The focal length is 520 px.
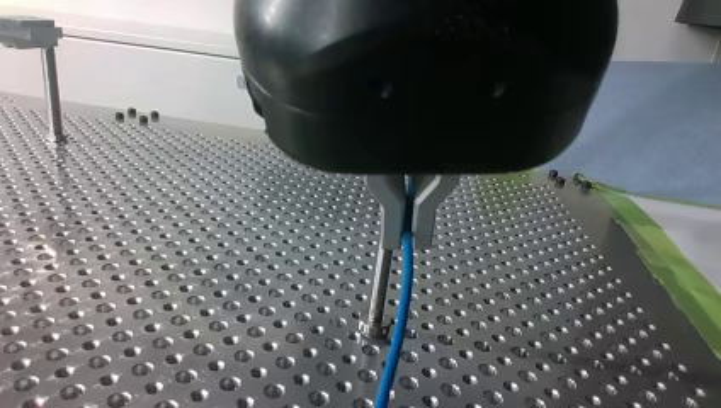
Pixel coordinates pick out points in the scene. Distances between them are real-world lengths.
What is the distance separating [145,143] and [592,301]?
1.480 feet

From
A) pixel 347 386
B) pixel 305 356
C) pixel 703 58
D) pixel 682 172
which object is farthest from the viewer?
pixel 703 58

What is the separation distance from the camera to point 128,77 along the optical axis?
3.633 ft

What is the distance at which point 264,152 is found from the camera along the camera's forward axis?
22.47 inches

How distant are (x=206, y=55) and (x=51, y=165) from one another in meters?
0.696

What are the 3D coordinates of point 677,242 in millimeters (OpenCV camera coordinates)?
(284, 20, 474)

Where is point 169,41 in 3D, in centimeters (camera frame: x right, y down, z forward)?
(-41.3, -37.4, 108.6)

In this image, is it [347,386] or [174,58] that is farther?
[174,58]

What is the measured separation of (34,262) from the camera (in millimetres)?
302

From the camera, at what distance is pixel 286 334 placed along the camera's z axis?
0.269 metres

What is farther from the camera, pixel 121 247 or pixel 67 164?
pixel 67 164

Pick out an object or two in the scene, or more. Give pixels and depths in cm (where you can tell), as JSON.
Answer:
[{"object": "post", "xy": [380, 284], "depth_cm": 26.6}, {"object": "blue cable", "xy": [403, 288]}]

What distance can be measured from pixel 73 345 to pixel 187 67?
95.6 cm

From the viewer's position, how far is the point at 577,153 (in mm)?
799

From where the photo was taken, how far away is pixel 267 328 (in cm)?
27.1

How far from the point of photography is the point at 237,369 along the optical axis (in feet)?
0.787

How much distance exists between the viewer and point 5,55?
3.713 feet

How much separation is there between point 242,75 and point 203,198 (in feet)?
2.346
